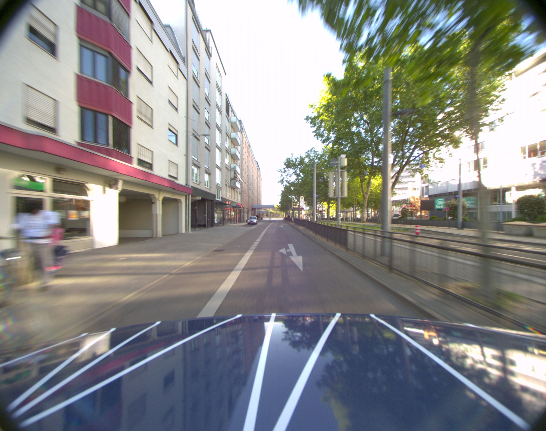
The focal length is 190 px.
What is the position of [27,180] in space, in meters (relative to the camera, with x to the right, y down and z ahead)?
(-9.40, -1.43, 7.33)

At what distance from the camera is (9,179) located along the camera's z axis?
19.0ft

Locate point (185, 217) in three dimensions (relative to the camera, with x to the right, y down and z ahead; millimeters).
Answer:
(-7869, 13, 17084)

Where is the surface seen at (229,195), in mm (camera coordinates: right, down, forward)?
(-7731, -3837, 33029)

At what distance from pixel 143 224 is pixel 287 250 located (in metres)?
14.4

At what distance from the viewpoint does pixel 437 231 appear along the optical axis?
49.9 feet

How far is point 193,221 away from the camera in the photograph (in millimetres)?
20532

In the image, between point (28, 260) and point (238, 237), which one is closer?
point (28, 260)

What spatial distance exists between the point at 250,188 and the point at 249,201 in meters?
5.52

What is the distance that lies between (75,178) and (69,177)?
0.18 metres

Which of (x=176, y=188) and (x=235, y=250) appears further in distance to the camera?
(x=176, y=188)

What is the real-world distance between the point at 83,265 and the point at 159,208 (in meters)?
7.43

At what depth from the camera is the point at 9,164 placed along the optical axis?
19.0 ft

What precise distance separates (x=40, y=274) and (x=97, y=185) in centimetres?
636

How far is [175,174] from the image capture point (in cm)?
1542

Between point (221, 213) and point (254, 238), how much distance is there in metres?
15.7

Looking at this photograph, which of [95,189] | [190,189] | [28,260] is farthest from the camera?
[190,189]

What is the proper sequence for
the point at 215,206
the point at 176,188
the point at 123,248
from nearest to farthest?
the point at 123,248, the point at 176,188, the point at 215,206

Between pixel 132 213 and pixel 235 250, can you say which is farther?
pixel 132 213

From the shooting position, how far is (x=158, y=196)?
1305 cm

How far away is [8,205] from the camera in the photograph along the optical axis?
5.80 meters

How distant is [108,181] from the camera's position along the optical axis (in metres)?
8.88

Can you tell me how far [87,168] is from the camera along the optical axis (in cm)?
691
